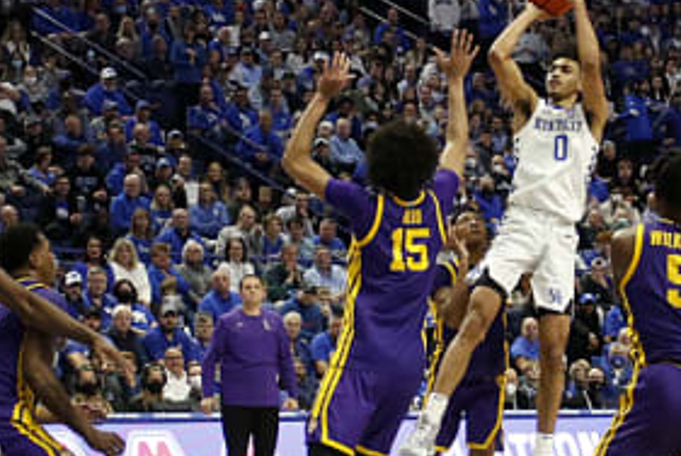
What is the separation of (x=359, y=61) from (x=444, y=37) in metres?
2.88

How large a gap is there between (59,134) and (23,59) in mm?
1506

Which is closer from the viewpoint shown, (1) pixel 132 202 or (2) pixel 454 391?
(2) pixel 454 391

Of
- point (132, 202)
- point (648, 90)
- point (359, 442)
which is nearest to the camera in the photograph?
point (359, 442)

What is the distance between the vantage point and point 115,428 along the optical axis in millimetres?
15887

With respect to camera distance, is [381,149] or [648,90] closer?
[381,149]

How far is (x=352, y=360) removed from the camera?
8082 mm

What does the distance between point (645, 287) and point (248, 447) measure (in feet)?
34.6

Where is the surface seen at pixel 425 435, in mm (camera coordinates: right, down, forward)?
(404, 988, 8780)

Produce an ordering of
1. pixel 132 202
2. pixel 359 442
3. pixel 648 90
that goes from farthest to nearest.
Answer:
pixel 648 90 → pixel 132 202 → pixel 359 442

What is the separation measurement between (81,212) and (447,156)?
391 inches

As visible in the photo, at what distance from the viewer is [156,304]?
17.4 metres

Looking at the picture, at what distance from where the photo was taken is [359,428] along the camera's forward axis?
8.05 m

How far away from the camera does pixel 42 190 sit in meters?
18.2

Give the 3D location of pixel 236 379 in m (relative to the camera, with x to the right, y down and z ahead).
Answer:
(-0.86, 1.25, 15.15)

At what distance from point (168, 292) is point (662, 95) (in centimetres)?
1187

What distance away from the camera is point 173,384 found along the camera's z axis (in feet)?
54.4

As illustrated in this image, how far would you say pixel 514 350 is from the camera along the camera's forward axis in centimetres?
1916

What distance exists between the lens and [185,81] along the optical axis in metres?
22.3

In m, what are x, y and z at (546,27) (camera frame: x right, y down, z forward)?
(3.17, -3.08, 28.48)

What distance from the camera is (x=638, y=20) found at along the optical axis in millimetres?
29260

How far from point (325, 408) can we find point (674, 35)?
2262 cm

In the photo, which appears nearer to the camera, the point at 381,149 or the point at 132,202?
the point at 381,149
